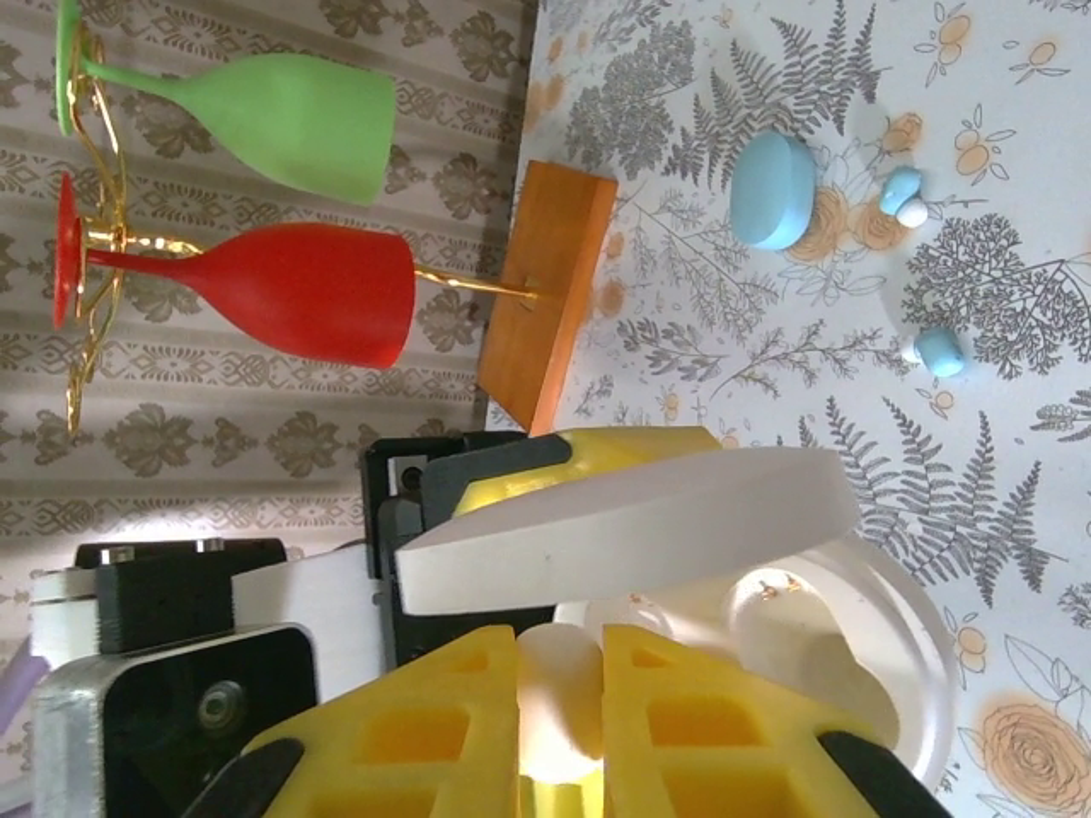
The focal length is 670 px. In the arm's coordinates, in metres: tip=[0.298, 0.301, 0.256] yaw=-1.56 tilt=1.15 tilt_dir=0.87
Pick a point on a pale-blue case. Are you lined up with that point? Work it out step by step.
Pale-blue case: pixel (776, 191)
Going straight down, the gripper lands at: (558, 662)
Offset right in the picture ≈ -0.122 m (as if seen from straight overhead; perspective puts the point's pixel right of the landing spot)
Offset up in the picture ≈ 0.189 m
Picture right, in the arm's axes = (cos(yaw), sin(yaw)) = (cos(-1.56), sin(-1.56)) = (0.011, -1.000)
Picture up, in the arm's axes = (-sin(yaw), cos(yaw)) = (1.000, 0.011)
Move = offset right × picture right + offset up × picture up = -0.122 × (0.011, -1.000) + 0.189 × (1.000, 0.011) = (0.188, 0.124) m
Goal = tip + move = (0.298, 0.301) + (0.188, 0.124) = (0.486, 0.425) m
Length of the move = √(0.188² + 0.124²) = 0.225 m
Lined up (within 0.02 m)? 0.225 ≥ 0.02, so no
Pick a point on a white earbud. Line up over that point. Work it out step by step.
White earbud: pixel (563, 699)
Going straight down, the gripper lands at: (558, 662)
Offset right in the picture ≈ 0.006 m
Offset up in the picture ≈ -0.004 m
Picture right, in the arm's axes = (cos(yaw), sin(yaw)) = (cos(-1.56), sin(-1.56)) = (0.011, -1.000)
Picture up, in the arm's axes = (-sin(yaw), cos(yaw)) = (1.000, 0.011)
Move = offset right × picture right + offset up × picture up = 0.006 × (0.011, -1.000) + (-0.004) × (1.000, 0.011) = (-0.004, -0.006) m
Goal = tip + move = (0.298, 0.301) + (-0.004, -0.006) = (0.294, 0.295) m
Length of the move = √((-0.004)² + (-0.006)²) = 0.007 m
Lined up already (within 0.02 m)? 0.007 < 0.02, so yes
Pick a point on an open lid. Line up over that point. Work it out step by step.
Open lid: pixel (631, 529)
Going straight down, the gripper lands at: (558, 662)
Offset right in the picture ≈ 0.012 m
Offset up in the picture ≈ 0.018 m
Picture right, in the arm's axes = (cos(yaw), sin(yaw)) = (cos(-1.56), sin(-1.56)) = (0.011, -1.000)
Picture up, in the arm's axes = (-sin(yaw), cos(yaw)) = (1.000, 0.011)
Move = offset right × picture right + offset up × picture up = 0.012 × (0.011, -1.000) + 0.018 × (1.000, 0.011) = (0.018, -0.012) m
Goal = tip + move = (0.298, 0.301) + (0.018, -0.012) = (0.316, 0.289) m
Length of the move = √(0.018² + (-0.012)²) = 0.022 m
Lined up already (within 0.02 m)? 0.022 ≥ 0.02, so no
